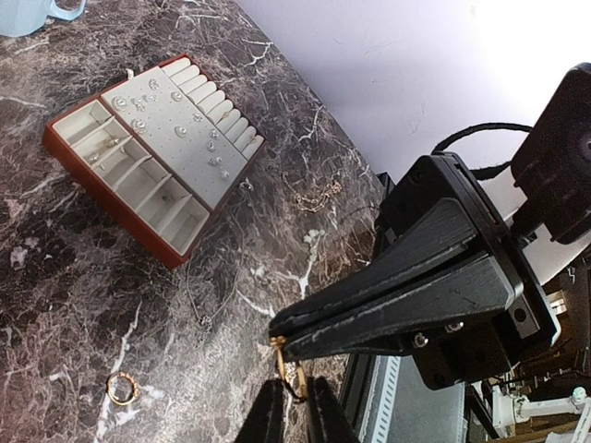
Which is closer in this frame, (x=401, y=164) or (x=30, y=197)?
(x=30, y=197)

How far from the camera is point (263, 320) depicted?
30.0cm

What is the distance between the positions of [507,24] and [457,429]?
2.939 ft

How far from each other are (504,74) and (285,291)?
64.9 centimetres

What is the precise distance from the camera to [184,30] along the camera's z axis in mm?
388

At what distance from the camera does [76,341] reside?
169 mm

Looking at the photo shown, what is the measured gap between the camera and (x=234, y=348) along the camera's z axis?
0.859ft

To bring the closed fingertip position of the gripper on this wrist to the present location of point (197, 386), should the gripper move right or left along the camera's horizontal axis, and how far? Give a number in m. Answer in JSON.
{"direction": "left", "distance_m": 0.074}

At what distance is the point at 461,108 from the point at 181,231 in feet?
2.145

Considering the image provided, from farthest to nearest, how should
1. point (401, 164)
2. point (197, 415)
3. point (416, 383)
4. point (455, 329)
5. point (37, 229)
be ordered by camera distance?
point (401, 164) > point (416, 383) > point (197, 415) > point (37, 229) > point (455, 329)

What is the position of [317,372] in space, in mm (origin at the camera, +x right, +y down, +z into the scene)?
(32, 163, 321)

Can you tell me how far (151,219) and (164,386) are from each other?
0.440ft

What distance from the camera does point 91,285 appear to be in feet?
0.634

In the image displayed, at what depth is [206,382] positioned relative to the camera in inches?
8.97

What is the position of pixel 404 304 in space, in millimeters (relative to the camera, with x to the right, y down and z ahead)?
(36, 25, 91)

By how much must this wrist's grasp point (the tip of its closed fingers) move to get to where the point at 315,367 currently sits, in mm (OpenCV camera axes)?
(28, 104, 230)

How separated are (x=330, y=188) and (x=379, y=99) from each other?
0.312 metres

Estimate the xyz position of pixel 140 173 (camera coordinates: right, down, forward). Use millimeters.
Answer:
(-127, -43, 253)

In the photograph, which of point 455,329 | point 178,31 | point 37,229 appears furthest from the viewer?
point 178,31

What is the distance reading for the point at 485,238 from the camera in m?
0.101

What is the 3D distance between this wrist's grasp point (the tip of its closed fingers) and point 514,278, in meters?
0.088

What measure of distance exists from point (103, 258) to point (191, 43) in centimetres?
33.6

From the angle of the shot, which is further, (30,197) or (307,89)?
(307,89)

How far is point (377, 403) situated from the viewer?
370mm

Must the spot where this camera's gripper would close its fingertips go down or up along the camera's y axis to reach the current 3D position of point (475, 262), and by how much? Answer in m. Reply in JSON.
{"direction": "up", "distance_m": 0.040}

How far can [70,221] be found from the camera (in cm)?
19.7

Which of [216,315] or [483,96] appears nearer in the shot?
[216,315]
